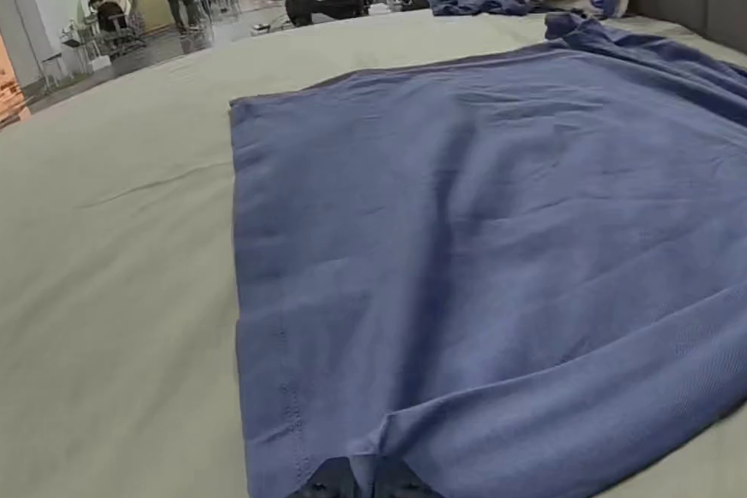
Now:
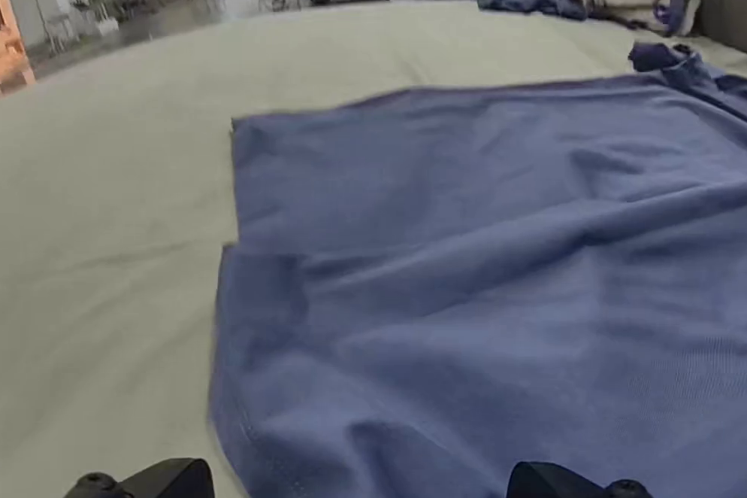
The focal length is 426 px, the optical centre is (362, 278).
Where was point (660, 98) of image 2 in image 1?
[562, 58]
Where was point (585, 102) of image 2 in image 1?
[492, 66]
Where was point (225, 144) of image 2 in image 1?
[225, 120]
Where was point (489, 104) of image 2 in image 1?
[413, 76]
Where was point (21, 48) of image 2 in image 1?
[16, 89]
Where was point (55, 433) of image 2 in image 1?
[118, 258]
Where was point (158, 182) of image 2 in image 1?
[179, 143]
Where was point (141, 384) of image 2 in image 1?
[176, 225]
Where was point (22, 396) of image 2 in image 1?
[92, 250]
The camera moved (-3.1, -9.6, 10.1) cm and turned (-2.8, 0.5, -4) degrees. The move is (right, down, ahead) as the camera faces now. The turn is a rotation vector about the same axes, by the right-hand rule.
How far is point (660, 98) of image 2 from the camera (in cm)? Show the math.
Same point in image 1: (562, 58)
Lens distortion: too large to triangulate
Estimated depth ≈ 31.2 cm
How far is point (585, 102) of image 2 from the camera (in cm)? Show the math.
Same point in image 1: (492, 66)
Lens distortion: too large to triangulate
Estimated depth ≈ 30.9 cm
